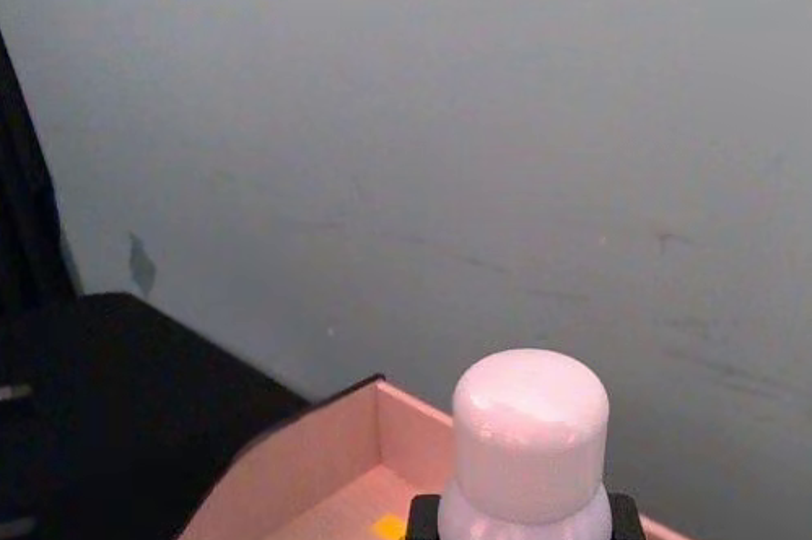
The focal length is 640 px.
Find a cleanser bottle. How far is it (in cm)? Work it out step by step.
Pixel: (523, 511)
Edges: (439, 504), (607, 500)
Size in pixels = sqrt((607 - 439)^2 + (504 - 500)^2) = 168 px
Real size: about 3.8 cm
Depth = focal length * real size / size in pixels = 640 * 3.8 / 168 = 14.5 cm
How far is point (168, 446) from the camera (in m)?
0.51
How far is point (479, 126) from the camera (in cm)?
35.3
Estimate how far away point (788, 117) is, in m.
0.25
